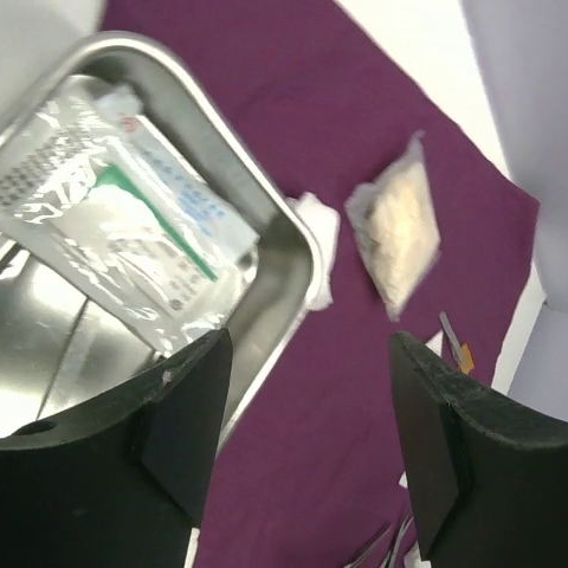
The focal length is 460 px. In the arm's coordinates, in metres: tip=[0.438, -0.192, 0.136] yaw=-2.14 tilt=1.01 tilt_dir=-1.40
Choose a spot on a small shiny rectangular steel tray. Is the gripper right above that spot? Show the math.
Small shiny rectangular steel tray: pixel (33, 349)
Spot straight below the gripper: (142, 286)
Offset right in the image ≈ -0.046 m
Offset up in the image ≈ -0.020 m
Image right, in the arm's axes = (cos(yaw), sin(yaw)) = (cos(-2.14), sin(-2.14)) = (-0.539, -0.842)
Image up, in the arm's axes = (-sin(yaw), cos(yaw)) = (0.842, -0.539)
Move = offset right * image right + offset up * image up = -0.046 * (-0.539, -0.842) + (-0.020) * (0.842, -0.539) = (0.008, 0.050) m
Target = tip + move = (0.438, -0.192) + (0.008, 0.050) = (0.446, -0.142) m
Length of the move = sqrt(0.008^2 + 0.050^2) = 0.051 m
Lined up (within 0.02 m)? 0.051 >= 0.02, so no
